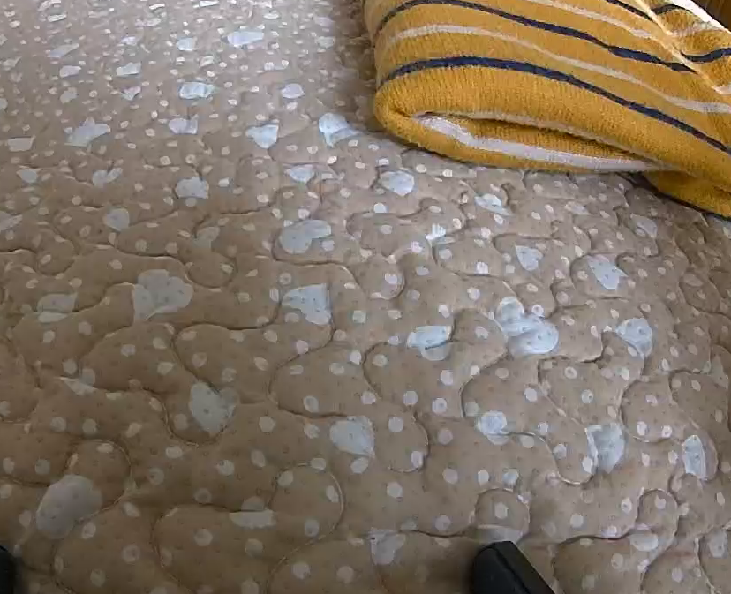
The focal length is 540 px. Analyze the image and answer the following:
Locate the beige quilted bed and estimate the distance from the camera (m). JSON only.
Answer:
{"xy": [214, 344], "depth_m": 0.125}

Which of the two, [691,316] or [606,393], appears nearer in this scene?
[606,393]

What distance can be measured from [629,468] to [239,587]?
0.320ft

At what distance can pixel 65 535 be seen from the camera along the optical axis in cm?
8.8

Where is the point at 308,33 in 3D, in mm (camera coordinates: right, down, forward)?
(-22, -137, 257)

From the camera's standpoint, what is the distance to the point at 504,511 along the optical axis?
0.11 m

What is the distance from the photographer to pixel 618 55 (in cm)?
19.0

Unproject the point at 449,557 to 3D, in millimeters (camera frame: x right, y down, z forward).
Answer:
(19, 52, 102)

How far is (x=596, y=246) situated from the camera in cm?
17.2

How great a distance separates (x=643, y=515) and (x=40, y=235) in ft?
0.60

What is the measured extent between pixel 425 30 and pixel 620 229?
0.10 meters

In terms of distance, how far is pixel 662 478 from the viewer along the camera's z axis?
12.1 centimetres

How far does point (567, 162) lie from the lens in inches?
7.27

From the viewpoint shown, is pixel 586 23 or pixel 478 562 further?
pixel 586 23

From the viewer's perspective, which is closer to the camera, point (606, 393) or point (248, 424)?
point (248, 424)

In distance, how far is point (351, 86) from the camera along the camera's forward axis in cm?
22.0

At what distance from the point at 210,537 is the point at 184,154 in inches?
5.17

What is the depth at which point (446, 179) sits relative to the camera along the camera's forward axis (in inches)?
7.11
